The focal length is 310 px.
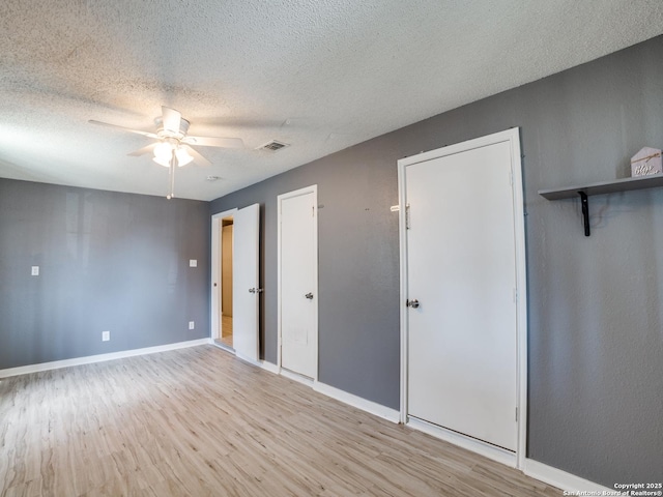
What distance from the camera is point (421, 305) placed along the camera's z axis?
2.47 m

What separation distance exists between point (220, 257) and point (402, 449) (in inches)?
168

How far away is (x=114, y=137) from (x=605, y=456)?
4181mm

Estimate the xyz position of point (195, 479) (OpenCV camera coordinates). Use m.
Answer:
(-0.86, 1.47, 1.94)

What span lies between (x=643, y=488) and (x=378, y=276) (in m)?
1.95

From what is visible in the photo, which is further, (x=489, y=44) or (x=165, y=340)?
(x=165, y=340)

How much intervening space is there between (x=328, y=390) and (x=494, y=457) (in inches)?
62.5

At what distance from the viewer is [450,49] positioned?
1.66 m

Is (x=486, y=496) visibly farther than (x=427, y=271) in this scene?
No

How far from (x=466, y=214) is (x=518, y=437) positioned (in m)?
1.50

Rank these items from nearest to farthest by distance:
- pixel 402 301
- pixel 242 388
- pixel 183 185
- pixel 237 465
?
pixel 237 465, pixel 402 301, pixel 242 388, pixel 183 185

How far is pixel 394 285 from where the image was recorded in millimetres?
2656

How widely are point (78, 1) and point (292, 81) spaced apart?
1052mm

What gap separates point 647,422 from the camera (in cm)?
157

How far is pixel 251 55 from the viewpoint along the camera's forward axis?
66.7 inches

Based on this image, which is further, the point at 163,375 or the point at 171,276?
the point at 171,276

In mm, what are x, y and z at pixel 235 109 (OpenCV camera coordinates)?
(-717, -1042, 2283)

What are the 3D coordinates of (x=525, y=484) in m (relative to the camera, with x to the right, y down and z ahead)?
(1.17, 1.42, 1.84)

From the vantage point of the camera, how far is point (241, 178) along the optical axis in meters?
4.14

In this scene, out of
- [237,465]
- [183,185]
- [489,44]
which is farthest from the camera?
[183,185]

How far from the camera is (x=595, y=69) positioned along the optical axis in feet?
5.81

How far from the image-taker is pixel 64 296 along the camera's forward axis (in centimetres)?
424

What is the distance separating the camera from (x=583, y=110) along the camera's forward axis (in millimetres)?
1807
